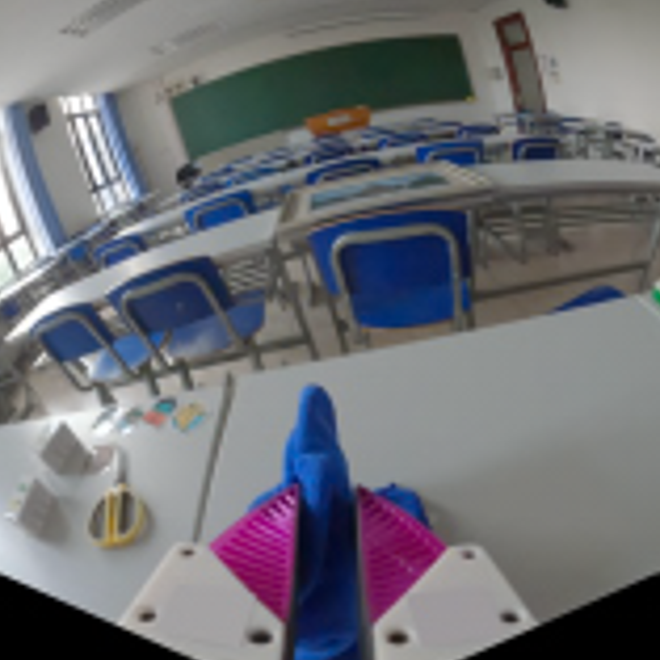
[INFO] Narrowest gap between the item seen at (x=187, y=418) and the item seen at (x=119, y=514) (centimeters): 8 cm
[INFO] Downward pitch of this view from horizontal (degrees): 33 deg
